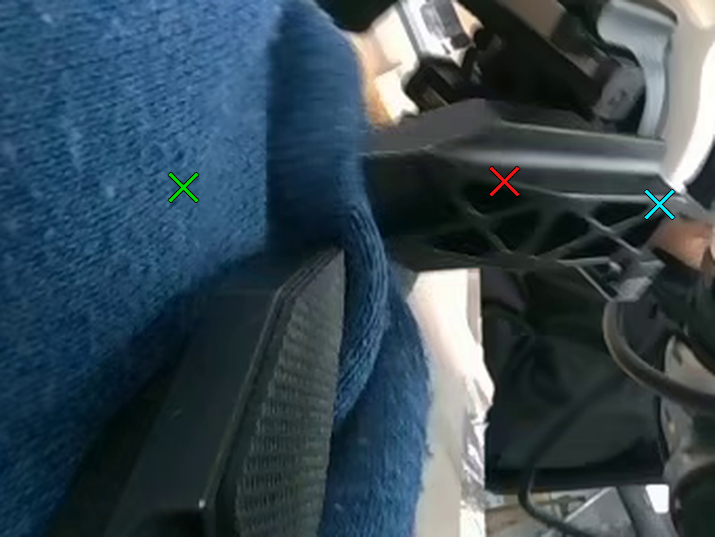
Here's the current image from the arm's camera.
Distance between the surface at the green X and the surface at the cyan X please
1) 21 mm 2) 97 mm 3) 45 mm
2
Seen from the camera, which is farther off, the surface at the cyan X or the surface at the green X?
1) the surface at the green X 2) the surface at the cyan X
2
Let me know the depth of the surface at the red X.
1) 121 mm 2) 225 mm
1
